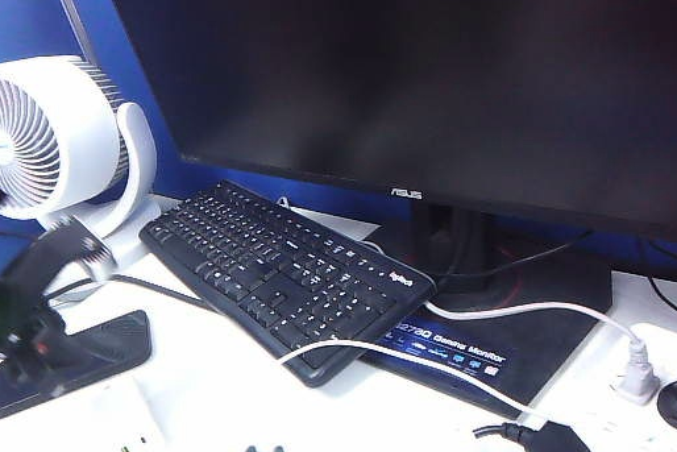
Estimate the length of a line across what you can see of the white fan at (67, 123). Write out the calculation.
Actual size ≈ 22.0 cm
Edges: (26, 218), (93, 66)
Size in the image = √((93 − 26)² + (218 − 66)²) = 166 px
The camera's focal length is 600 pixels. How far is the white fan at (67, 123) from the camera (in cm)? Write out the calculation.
Depth = focal length × actual size / size in the image = 600 × 22.0 / 166 = 79.5 cm
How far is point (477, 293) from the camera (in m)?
0.56
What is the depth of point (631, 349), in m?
0.40
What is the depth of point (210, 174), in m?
0.91
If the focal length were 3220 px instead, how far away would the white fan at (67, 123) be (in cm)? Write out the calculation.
Depth = focal length × actual size / size in the image = 3220 × 22.0 / 166 = 426.7 cm
